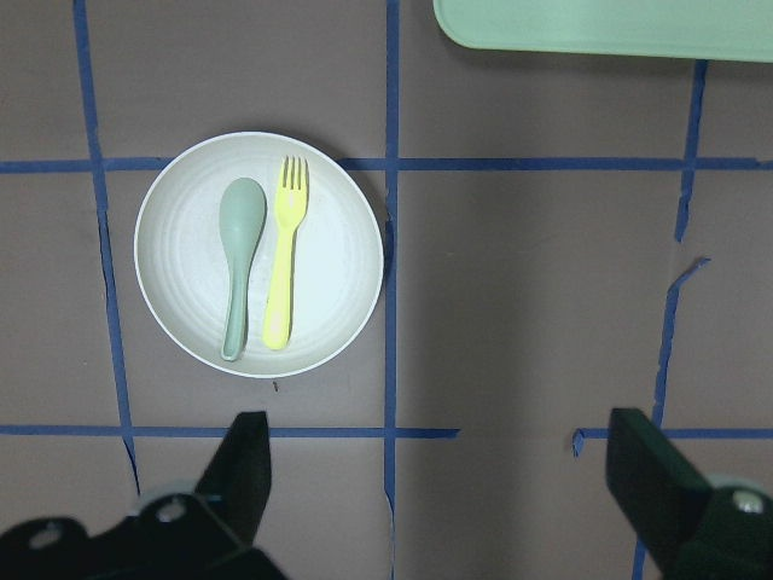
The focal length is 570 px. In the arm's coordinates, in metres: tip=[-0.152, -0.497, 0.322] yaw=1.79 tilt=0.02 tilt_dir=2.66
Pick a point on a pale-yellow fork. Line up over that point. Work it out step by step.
Pale-yellow fork: at (282, 261)
Going straight down, the gripper lands at: (413, 262)
Offset right in the picture ≈ -0.108 m
Offset up in the picture ≈ 0.004 m
Picture right, in the arm's axes = (cos(yaw), sin(yaw)) = (cos(1.79), sin(1.79)) = (-0.217, 0.976)
Picture up, in the arm's axes = (-sin(yaw), cos(yaw)) = (-0.976, -0.217)
Move = offset right × picture right + offset up × picture up = -0.108 × (-0.217, 0.976) + 0.004 × (-0.976, -0.217) = (0.020, -0.106) m
New position = tip + move = (-0.152, -0.497) + (0.020, -0.106) = (-0.132, -0.603) m
Distance to move = √(0.020² + (-0.106)²) = 0.108 m
Already lined up (within 0.02 m)? 0.108 ≥ 0.02, so no
